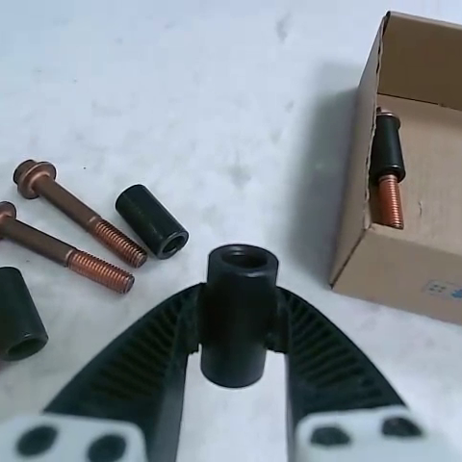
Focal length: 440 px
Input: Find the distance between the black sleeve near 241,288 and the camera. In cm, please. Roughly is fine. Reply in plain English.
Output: The distance from the camera to the black sleeve near 241,288 is 11 centimetres.
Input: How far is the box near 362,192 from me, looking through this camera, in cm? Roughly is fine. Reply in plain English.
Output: The camera depth at the box near 362,192 is 16 centimetres.
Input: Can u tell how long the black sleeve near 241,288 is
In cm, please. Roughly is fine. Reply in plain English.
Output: A ruler laid along the black sleeve near 241,288 would read about 4 centimetres.
